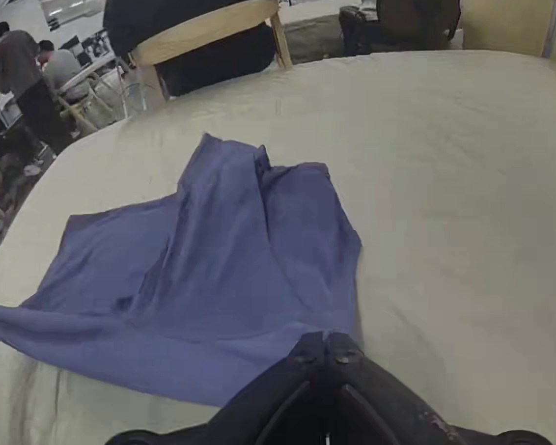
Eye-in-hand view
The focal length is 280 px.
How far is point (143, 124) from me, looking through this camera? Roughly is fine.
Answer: It's 0.79 m away.
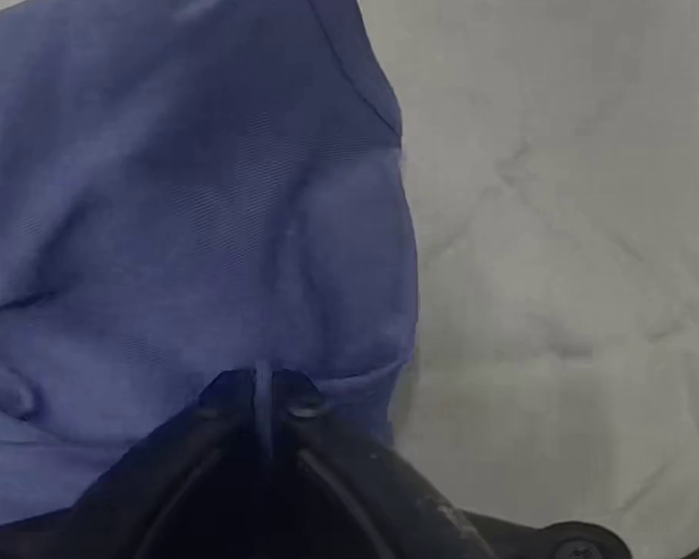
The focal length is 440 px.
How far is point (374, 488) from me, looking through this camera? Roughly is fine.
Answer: It's 0.10 m away.
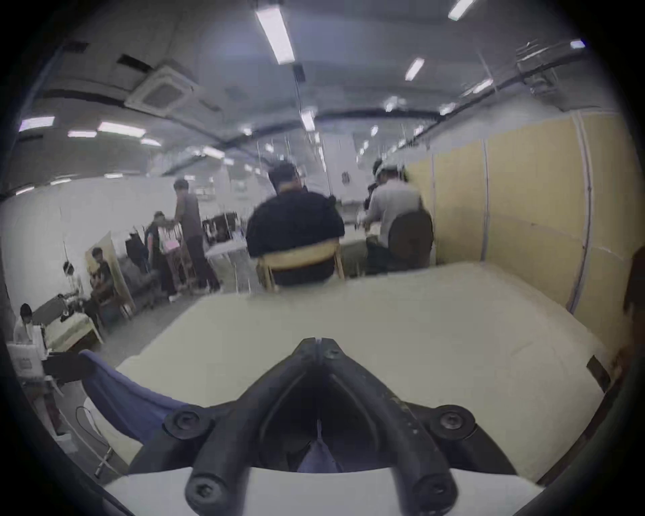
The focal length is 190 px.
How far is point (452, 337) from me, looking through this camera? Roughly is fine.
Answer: It's 0.51 m away.
